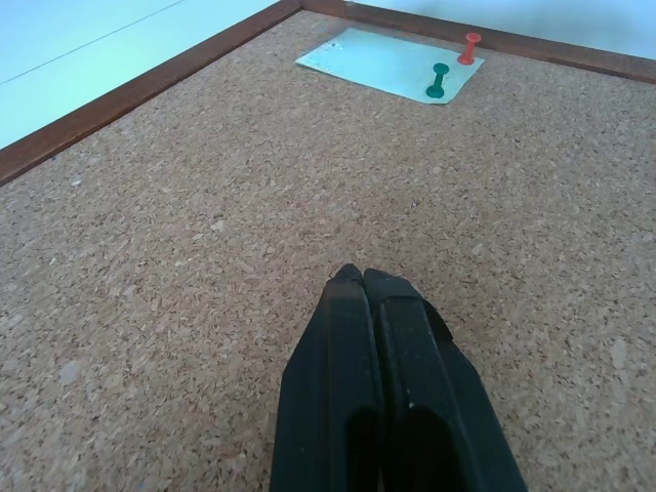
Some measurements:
What depth would a depth sensor at the camera report for the red pushpin at pixel (x=469, y=48), in cm? Round it. Number only.
18
Quick one: depth of the point at (x=530, y=201), in cm? Round it. Number only.
13
Is it the case that the point at (x=78, y=322) is closer to the camera than the green pushpin at pixel (x=439, y=83)?
yes
How far off is the point at (x=505, y=209) from whoever took this picture, in cm? Round it. Number only.
12
